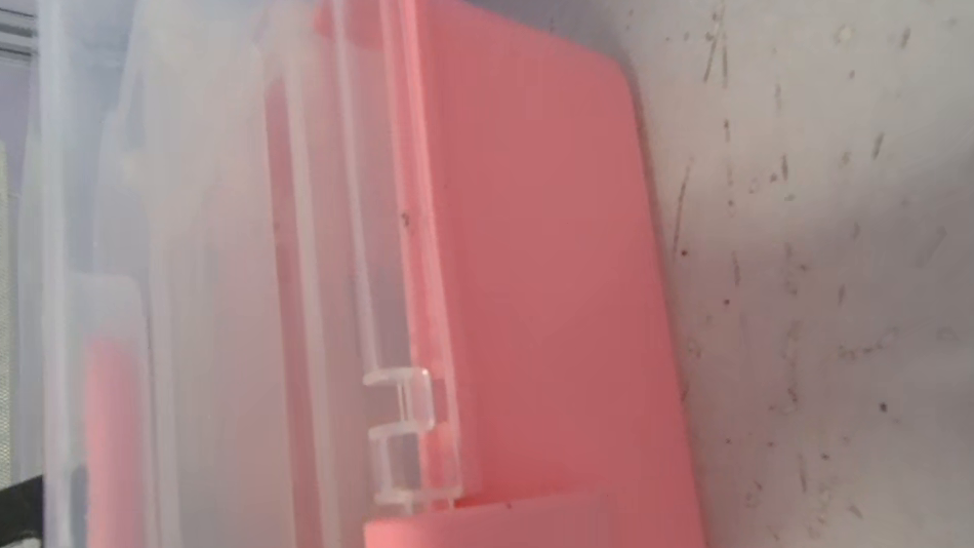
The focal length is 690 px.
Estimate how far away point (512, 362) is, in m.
0.123
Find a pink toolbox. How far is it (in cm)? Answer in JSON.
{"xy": [372, 491], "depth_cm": 11.3}
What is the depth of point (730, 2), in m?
0.151
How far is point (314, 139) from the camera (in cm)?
11.8
